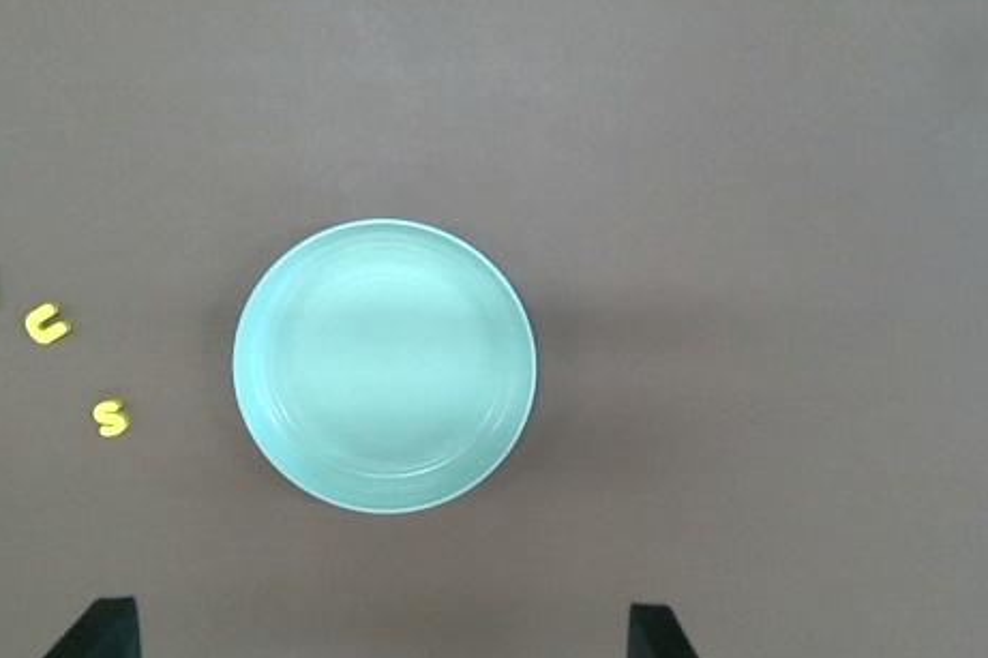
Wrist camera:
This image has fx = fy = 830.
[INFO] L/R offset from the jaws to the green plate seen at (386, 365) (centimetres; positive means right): -3
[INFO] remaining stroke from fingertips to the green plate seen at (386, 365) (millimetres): 403
